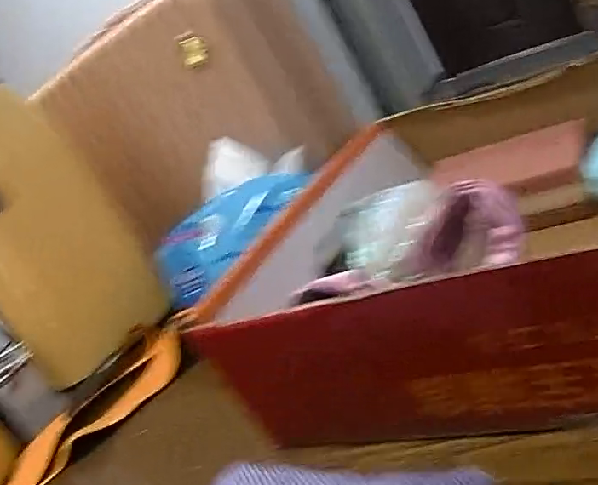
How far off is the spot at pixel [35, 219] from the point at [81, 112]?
They're about 14.3cm apart.
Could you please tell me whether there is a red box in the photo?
Yes, there is a red box in the photo.
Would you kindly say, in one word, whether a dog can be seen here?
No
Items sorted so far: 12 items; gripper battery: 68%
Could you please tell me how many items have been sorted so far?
12 items
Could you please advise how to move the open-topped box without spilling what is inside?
Keep it level and support it from underneath while moving it slowly.
